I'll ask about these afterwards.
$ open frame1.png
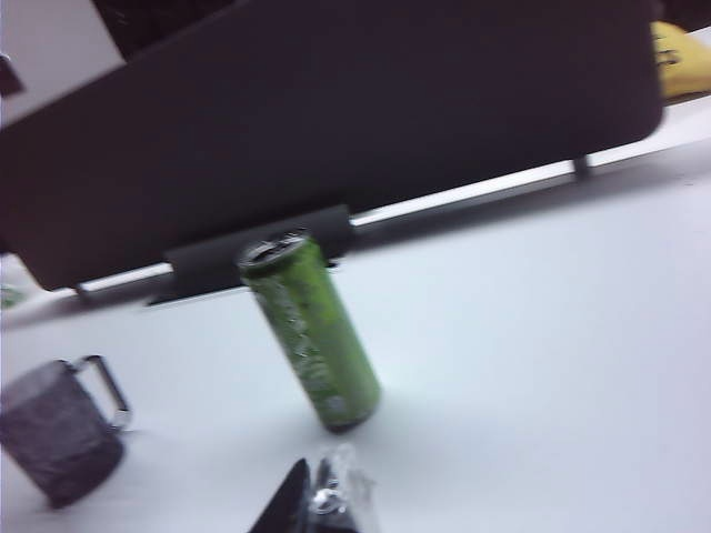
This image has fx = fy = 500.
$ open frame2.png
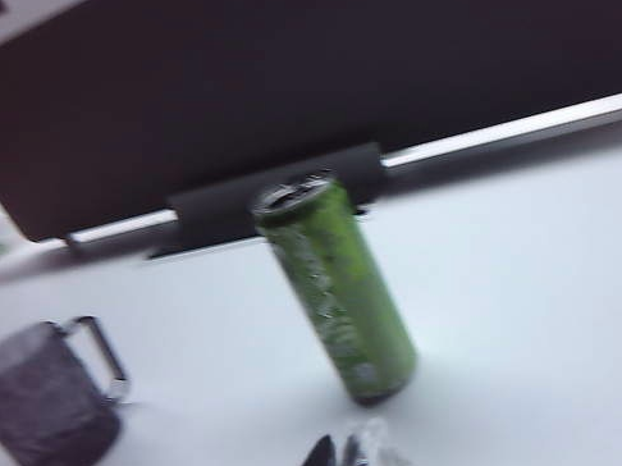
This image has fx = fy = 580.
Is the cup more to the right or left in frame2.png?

Left.

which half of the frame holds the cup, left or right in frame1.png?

Left.

